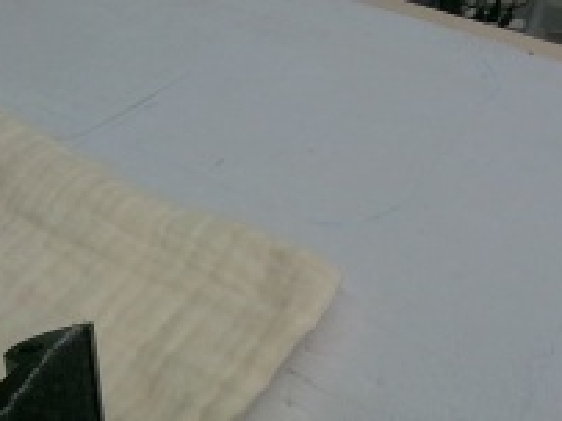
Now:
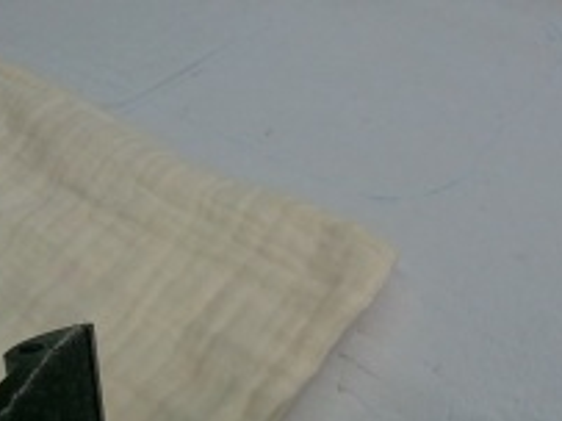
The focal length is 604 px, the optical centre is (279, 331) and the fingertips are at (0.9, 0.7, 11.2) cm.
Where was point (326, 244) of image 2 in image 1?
[275, 268]
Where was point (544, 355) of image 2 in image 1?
[478, 367]
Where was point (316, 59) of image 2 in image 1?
[265, 93]
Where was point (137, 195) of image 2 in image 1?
[93, 223]
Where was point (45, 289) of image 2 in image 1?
[2, 314]
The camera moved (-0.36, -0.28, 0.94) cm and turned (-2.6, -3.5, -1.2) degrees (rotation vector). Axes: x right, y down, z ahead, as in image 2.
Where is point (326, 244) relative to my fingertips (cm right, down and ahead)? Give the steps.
In image 1: (275, 268)
Lens distortion: small
Corrected for the turn = (275, 268) rotated by (2.6, 3.5, 1.2) degrees = (314, 240)
Parallax in x = 314 - 326 = -12 px
Pixels from centre = 314 - 279 = 35 px
Depth = (focal length * move right - pixels from centre * move ahead) / parallax = (604 * (-0.36) - 35 * 0.94) / (-12) = (-217.44 - 32.9) / (-12) = -250.34 / (-12) = 20.9 cm
Right of the camera = (x - centre x) * depth / focal length = (326 - 279) * 20.9 / 604 = 1.6 cm
Down from the camera = (y - centre y) * depth / focal length = (244 - 331) * 20.9 / 604 = -3.0 cm
Offset = (right, down, depth) - fingertips = (1.6, -3.0, 20.9) - (0.9, 0.7, 11.2) = (0.7, -3.7, 9.7) cm
Between the fingers? no
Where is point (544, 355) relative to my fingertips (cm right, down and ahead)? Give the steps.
In image 1: (478, 367)
Lens distortion: small
Corrected for the turn = (478, 367) rotated by (2.6, 3.5, 1.2) degrees = (519, 345)
Parallax in x = 519 - 544 = -25 px
Pixels from centre = 519 - 279 = 240 px
Depth = (focal length * move right - pixels from centre * move ahead) / parallax = (604 * (-0.36) - 240 * 0.94) / (-25) = (-217.44 - 225.6) / (-25) = -443.04 / (-25) = 17.7 cm
Right of the camera = (x - centre x) * depth / focal length = (544 - 279) * 17.7 / 604 = 7.8 cm
Down from the camera = (y - centre y) * depth / focal length = (355 - 331) * 17.7 / 604 = 0.7 cm
Offset = (right, down, depth) - fingertips = (7.8, 0.7, 17.7) - (0.9, 0.7, 11.2) = (6.9, 0.0, 6.5) cm
Between the fingers? no
